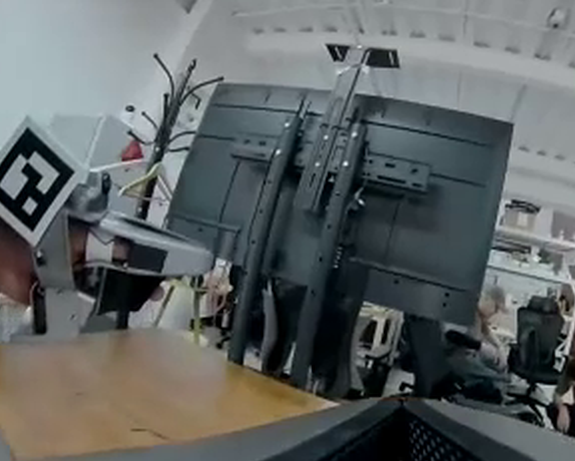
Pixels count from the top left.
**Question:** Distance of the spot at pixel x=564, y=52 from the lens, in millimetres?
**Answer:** 1275 millimetres

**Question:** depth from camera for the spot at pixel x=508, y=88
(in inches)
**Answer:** 72.0 inches

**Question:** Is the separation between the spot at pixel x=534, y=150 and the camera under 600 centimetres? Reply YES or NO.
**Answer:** YES

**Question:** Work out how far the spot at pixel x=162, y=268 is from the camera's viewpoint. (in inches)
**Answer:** 9.7 inches

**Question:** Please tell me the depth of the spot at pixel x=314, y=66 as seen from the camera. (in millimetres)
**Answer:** 2661 millimetres

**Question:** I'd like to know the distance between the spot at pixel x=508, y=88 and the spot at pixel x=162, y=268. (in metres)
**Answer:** 2.639 metres

